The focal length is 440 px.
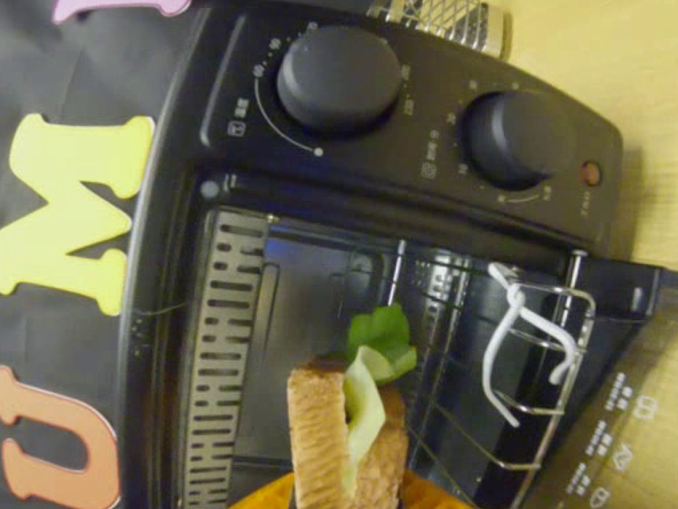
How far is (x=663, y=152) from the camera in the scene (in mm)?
160

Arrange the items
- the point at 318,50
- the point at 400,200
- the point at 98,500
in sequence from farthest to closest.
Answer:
1. the point at 98,500
2. the point at 400,200
3. the point at 318,50

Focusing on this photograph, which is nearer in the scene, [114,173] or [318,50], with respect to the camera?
[318,50]

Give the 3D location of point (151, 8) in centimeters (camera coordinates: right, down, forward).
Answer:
(-33.8, -53.7, 63.3)

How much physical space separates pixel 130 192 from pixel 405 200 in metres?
0.63

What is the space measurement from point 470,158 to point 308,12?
7.2cm

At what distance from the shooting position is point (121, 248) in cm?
64.4

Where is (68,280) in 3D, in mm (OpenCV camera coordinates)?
(-455, 34, 641)

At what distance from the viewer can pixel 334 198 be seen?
0.416 ft

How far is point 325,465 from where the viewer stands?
0.10 meters

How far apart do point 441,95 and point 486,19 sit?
0.23m

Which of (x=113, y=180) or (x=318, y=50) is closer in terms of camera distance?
(x=318, y=50)

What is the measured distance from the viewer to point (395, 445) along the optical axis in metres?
0.10

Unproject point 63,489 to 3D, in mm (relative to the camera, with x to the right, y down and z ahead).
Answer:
(-538, 488, 598)

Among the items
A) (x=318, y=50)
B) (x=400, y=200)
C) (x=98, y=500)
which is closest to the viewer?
(x=318, y=50)

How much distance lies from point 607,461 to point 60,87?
3.086ft

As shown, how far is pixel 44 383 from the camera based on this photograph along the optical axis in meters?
0.62

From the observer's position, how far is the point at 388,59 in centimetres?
11.0

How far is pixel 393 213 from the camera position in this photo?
13.2 centimetres

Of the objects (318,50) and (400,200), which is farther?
(400,200)

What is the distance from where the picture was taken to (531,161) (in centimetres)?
12.0

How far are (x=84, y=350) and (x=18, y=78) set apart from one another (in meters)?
0.65

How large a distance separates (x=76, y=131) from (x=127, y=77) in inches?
5.48
